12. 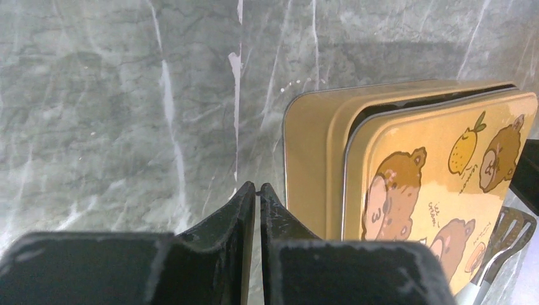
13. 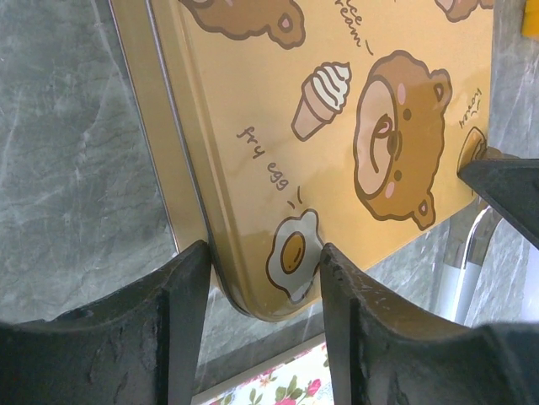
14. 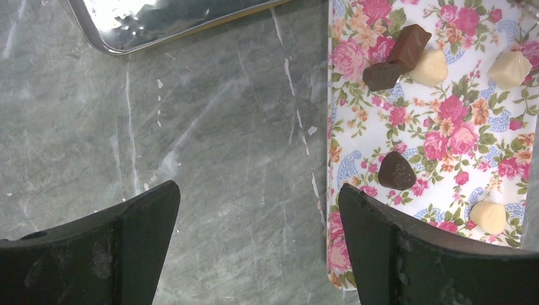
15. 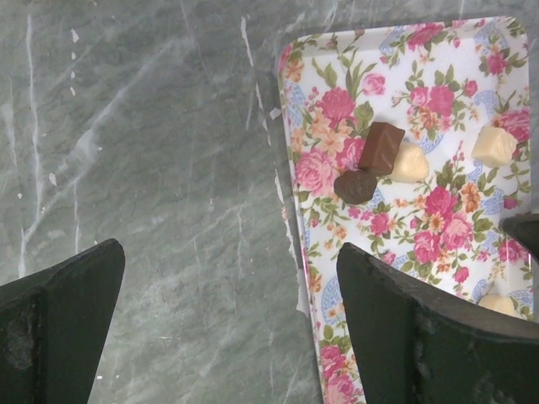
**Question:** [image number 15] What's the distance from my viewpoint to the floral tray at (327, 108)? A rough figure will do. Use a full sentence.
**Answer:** The floral tray at (327, 108) lies at roughly 260 mm from the camera.

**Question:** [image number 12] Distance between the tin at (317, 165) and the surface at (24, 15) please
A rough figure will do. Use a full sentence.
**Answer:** Measured point to point, the tin at (317, 165) and the surface at (24, 15) are 149 mm apart.

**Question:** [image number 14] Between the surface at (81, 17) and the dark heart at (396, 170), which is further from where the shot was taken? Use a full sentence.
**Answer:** As for the dark heart at (396, 170) and the surface at (81, 17), the farther away is the dark heart at (396, 170).

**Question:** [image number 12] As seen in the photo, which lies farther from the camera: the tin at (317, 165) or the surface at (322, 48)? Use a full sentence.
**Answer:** When the tin at (317, 165) and the surface at (322, 48) are compared by camera distance, the farther is the surface at (322, 48).

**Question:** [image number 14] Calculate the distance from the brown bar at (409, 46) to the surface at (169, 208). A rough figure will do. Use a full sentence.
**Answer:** The surface at (169, 208) lies at a distance from the brown bar at (409, 46) of about 221 mm.

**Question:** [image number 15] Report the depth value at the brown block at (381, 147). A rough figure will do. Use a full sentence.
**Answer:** Along the camera's viewing axis, the brown block at (381, 147) is 263 mm out.

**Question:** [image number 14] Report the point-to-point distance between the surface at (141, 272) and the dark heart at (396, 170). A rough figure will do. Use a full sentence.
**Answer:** The surface at (141, 272) and the dark heart at (396, 170) sit about 215 mm from each other.

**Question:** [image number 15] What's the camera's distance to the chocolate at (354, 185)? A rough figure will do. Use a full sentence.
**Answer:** The camera's distance to the chocolate at (354, 185) comes out to 257 mm.

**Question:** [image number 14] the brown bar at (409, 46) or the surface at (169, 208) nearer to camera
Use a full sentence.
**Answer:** Of the brown bar at (409, 46) and the surface at (169, 208), the shallower in depth is the surface at (169, 208).

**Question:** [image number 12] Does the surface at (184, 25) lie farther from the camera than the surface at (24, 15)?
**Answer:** yep

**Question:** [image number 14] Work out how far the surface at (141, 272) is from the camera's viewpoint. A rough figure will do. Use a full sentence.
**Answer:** Measured from the camera, the surface at (141, 272) is 106 mm away.

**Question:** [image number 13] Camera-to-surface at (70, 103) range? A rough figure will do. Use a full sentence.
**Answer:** Measured from the camera, the surface at (70, 103) is 147 mm away.

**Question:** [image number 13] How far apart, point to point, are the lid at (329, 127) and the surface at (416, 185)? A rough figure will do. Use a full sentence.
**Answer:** Taking depth into account, the lid at (329, 127) and the surface at (416, 185) are 67 mm apart.

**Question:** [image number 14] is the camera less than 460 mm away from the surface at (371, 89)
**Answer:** yep

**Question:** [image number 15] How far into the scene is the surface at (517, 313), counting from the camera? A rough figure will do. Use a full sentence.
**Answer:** Along the camera's viewing axis, the surface at (517, 313) is 342 mm out.

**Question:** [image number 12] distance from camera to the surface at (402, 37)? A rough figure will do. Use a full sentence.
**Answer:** The surface at (402, 37) lies at roughly 217 mm from the camera.

